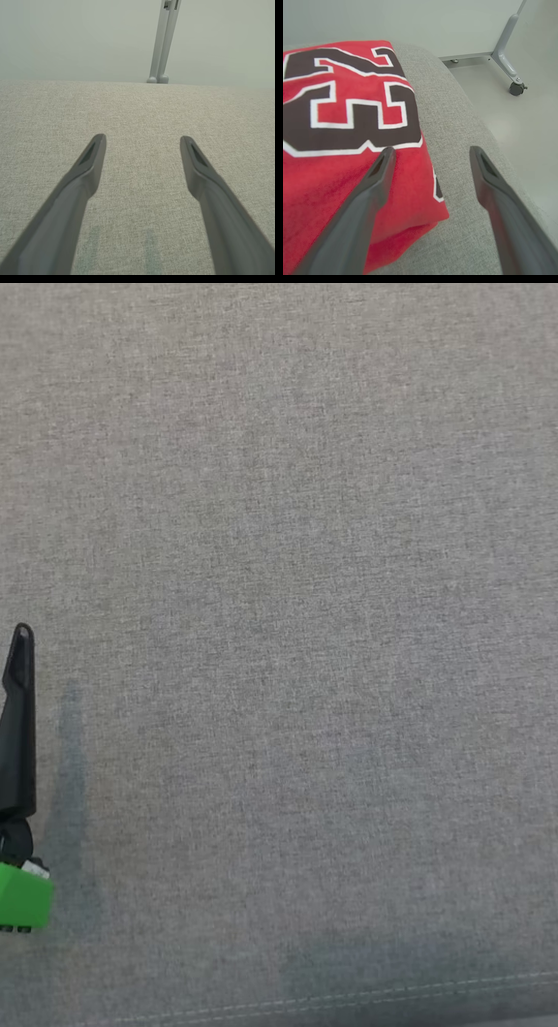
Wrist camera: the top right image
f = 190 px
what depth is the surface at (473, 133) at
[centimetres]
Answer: Depth: 18.8 centimetres.
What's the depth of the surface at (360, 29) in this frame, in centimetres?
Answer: Around 54.0 centimetres.
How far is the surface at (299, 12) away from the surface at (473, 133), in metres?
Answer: roughly 0.532 metres
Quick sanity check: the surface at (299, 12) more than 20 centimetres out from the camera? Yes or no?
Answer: yes
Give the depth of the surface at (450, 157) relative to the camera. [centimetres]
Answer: Depth: 16.6 centimetres.
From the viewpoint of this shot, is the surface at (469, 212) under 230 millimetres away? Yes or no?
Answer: yes
